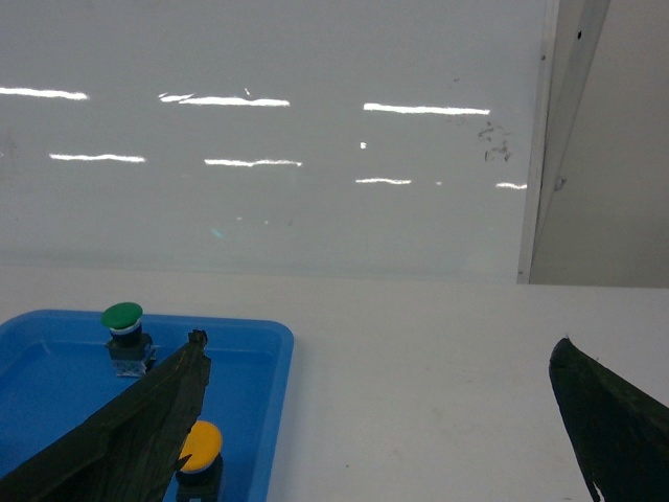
[request] To center the gripper on the yellow button at pixel (203, 443), go left or right?
[reply] Left
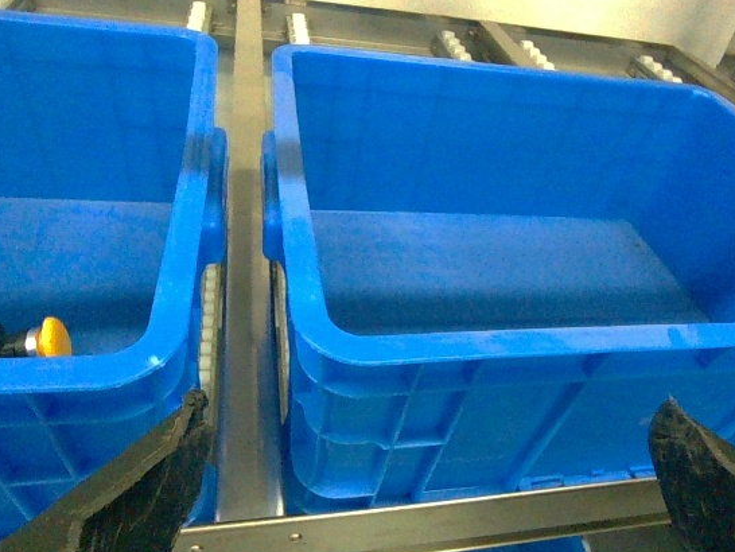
[request] To center the gripper on the yellow button at pixel (53, 338), go left or right?
[reply] Left
